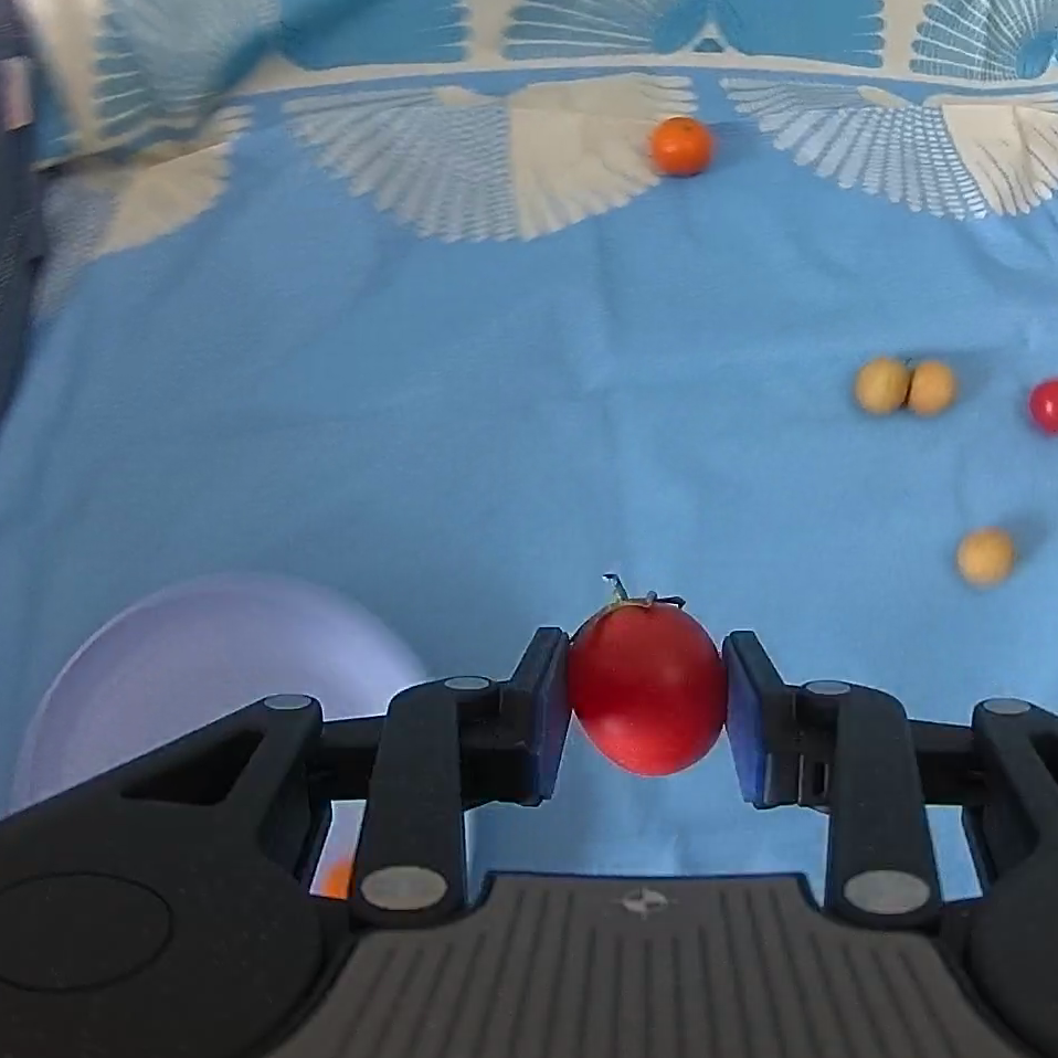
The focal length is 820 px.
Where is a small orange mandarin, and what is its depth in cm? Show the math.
Position in the image: (680, 147)
Opposite edges: (647, 146), (715, 146)
Size in the image = 715 - 647 = 68 px
Real size ~ 4.0 cm
Depth = focal length * real size / size in the image = 820 * 4.0 / 68 = 48.2 cm
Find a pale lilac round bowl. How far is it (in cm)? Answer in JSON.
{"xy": [222, 686], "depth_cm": 28.7}
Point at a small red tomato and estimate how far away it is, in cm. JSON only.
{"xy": [1056, 406], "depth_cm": 37.7}
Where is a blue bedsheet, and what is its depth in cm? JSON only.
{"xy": [476, 421], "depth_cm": 37.2}
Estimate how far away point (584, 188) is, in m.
0.456
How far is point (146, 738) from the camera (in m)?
0.272
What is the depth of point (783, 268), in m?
0.435
